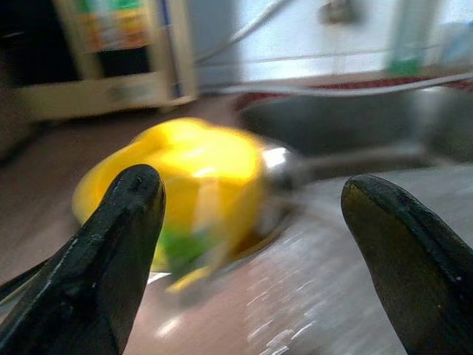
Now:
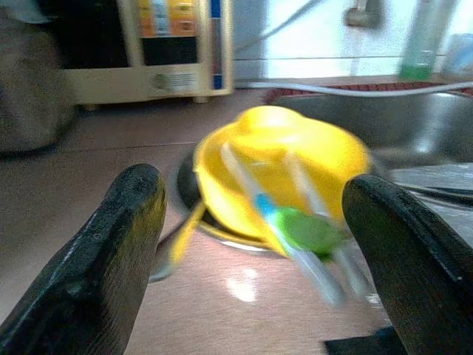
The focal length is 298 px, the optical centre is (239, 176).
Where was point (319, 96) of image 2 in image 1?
[294, 98]
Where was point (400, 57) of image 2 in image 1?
[388, 50]
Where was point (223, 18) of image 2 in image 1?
[173, 26]
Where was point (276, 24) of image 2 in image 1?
[248, 26]
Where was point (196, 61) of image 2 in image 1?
[151, 71]
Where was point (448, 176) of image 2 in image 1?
hidden
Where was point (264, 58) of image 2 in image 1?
[238, 62]
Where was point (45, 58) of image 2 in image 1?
out of view
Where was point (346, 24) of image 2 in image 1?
[323, 20]
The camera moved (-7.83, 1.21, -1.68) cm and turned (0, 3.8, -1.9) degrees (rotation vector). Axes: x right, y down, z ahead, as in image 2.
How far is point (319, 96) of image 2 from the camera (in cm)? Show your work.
Match in image 1: (294, 98)
Lens distortion: small
With the camera's turn undone = (294, 98) rotated by (0, -3.8, 1.9) degrees = (276, 100)
Parallax in x = 276 - 319 = -43 px
Pixels from centre = 276 - 239 = 37 px
Depth = (focal length × move right - pixels from centre × move ahead) / parallax = (298 × (-7.83) - 37 × (-1.68)) / (-43) = (-2333.34 - (-62.16)) / (-43) = -2271.18 / (-43) = 52.8 cm
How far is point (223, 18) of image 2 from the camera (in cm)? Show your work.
Match in image 1: (173, 26)
Lens distortion: small
With the camera's turn undone = (173, 26) rotated by (0, -3.8, 1.9) degrees = (157, 21)
Parallax in x = 157 - 223 = -66 px
Pixels from centre = 157 - 239 = -82 px
Depth = (focal length × move right - pixels from centre × move ahead) / parallax = (298 × (-7.83) - (-82) × (-1.68)) / (-66) = (-2333.34 - 137.76) / (-66) = -2471.1 / (-66) = 37.4 cm
